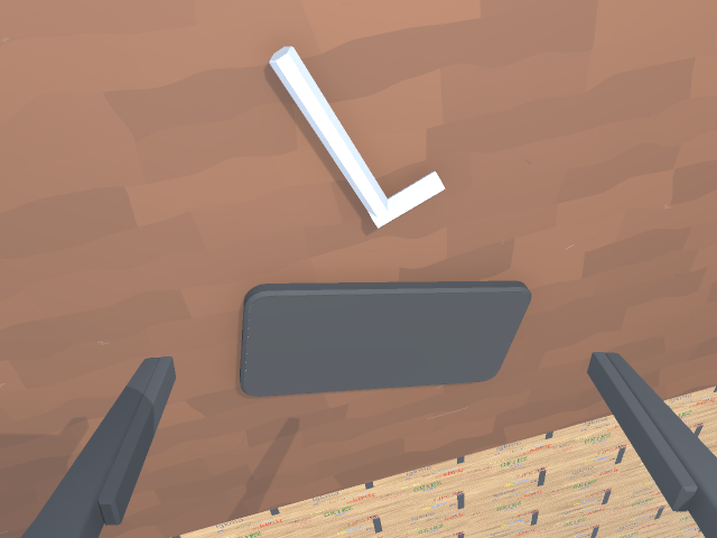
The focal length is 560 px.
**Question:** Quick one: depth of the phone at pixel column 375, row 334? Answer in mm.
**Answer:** 271

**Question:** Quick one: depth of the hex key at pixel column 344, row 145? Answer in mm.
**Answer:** 205

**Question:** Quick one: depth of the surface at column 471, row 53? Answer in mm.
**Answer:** 203

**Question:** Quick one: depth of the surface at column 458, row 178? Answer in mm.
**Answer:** 236

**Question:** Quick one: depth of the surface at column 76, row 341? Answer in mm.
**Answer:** 243

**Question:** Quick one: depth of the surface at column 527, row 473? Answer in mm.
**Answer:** 2264

